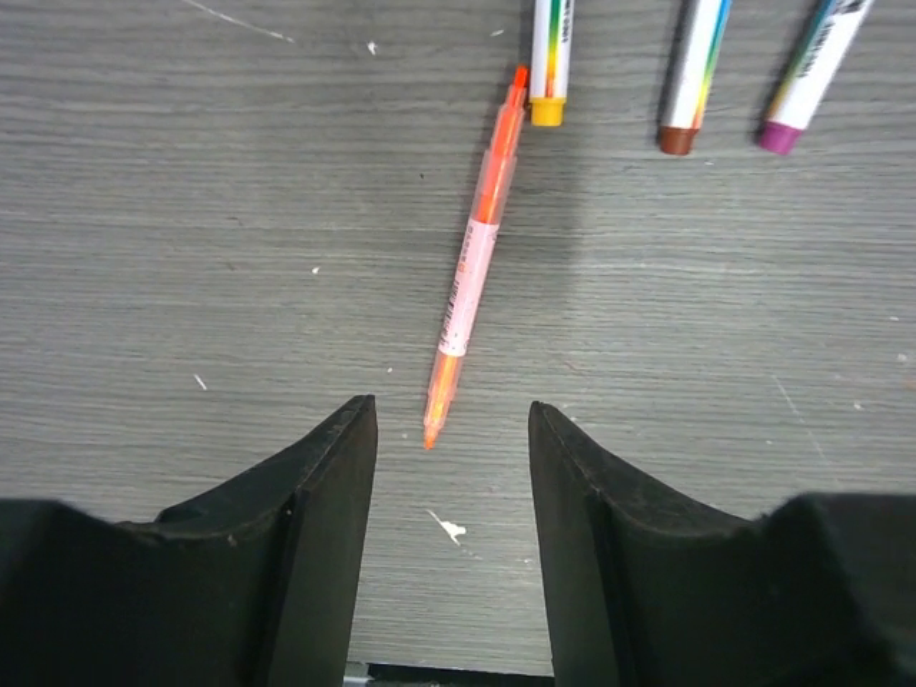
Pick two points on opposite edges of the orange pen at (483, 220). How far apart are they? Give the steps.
Actual span: about 13.8 cm
Edges: (425, 446), (523, 68)
Apparent span = sqrt((523 - 425)^2 + (446 - 68)^2) = 390 px
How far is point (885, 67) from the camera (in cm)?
15.7
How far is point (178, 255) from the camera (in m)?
0.195
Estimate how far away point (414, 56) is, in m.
0.163
